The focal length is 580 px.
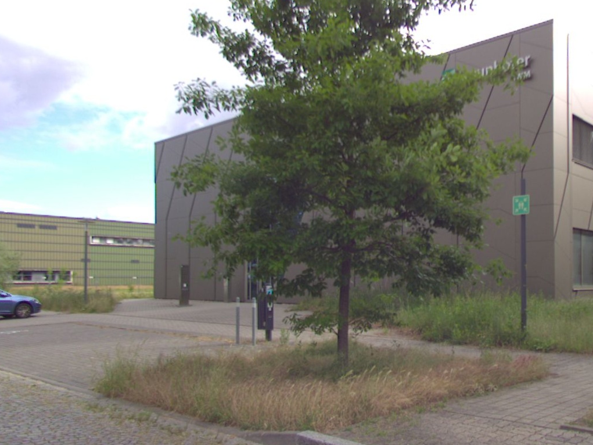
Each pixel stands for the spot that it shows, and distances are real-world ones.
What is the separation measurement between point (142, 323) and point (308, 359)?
41.7 ft

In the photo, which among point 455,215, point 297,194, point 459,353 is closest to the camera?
point 455,215

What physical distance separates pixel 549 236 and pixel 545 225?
1.28 ft

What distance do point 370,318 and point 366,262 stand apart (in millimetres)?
1644

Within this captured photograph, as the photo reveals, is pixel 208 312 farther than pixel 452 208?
Yes

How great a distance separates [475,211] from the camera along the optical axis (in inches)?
284

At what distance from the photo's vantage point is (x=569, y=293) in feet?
52.3

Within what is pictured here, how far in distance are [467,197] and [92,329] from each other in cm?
1542

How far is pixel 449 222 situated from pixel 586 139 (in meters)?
16.5

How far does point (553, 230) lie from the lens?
18.5m

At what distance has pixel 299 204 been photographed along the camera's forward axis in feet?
30.5

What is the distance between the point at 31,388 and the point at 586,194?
18.6m

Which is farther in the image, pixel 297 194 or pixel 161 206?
pixel 161 206

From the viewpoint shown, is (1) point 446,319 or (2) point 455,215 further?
(1) point 446,319

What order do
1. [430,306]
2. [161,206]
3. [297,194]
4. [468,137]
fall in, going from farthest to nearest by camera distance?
[161,206] > [430,306] > [297,194] > [468,137]

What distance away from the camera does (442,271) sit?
9.21 metres

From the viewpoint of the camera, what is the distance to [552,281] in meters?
18.4

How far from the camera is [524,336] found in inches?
460

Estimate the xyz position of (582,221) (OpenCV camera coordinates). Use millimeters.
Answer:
(10443, -86, 20019)

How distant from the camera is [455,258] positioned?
8.85 m

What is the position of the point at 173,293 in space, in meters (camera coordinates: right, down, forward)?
(-7.38, 4.24, 37.00)

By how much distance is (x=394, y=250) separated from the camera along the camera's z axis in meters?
8.03

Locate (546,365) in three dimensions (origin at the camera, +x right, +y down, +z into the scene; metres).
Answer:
(3.77, 2.08, 8.19)
